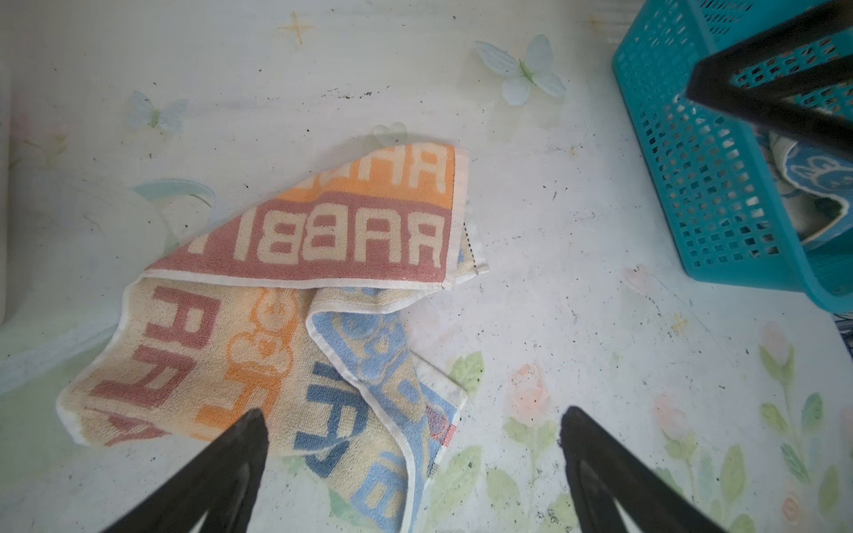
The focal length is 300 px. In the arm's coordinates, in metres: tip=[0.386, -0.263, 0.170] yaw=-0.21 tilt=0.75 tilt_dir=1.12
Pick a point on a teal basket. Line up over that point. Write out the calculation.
Teal basket: pixel (701, 184)
Going straight down, the gripper lands at: (373, 380)
Error right in the picture ≈ 0.318 m
Error up in the picture ≈ 0.167 m
Picture right, in the arm's axes = (cos(yaw), sin(yaw)) = (cos(-0.21), sin(-0.21)) = (0.978, -0.208)
Picture up, in the arm's axes = (-sin(yaw), cos(yaw)) = (0.208, 0.978)
Move = error right × picture right + error up × picture up = 0.318 × (0.978, -0.208) + 0.167 × (0.208, 0.978) = (0.346, 0.097) m
Target = tip + move = (0.386, -0.263) + (0.346, 0.097) = (0.732, -0.166) m
Distance to move = √(0.346² + 0.097²) = 0.359 m
Lined up before moving (within 0.02 m)? 0.359 ≥ 0.02, so no
